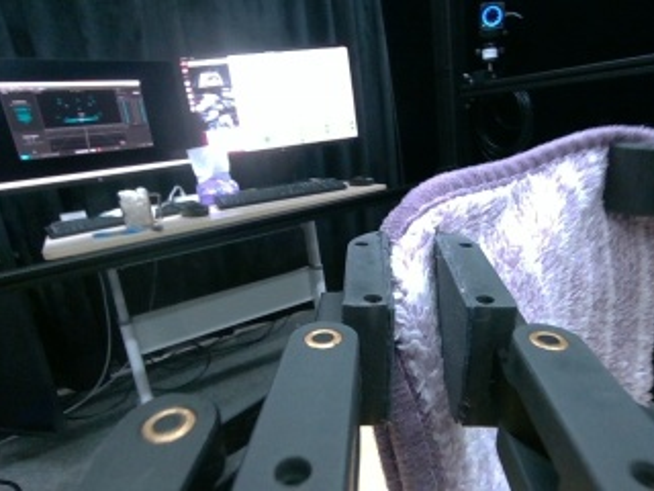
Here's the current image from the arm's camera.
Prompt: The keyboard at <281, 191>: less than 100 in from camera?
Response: yep

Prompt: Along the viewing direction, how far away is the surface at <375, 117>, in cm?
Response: 240.4 cm

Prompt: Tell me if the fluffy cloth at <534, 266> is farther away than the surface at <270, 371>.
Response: nope

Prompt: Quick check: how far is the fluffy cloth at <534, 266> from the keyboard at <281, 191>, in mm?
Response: 1477 mm

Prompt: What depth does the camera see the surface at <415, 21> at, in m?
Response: 1.334 m

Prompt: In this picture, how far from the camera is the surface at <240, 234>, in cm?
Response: 115.3 cm

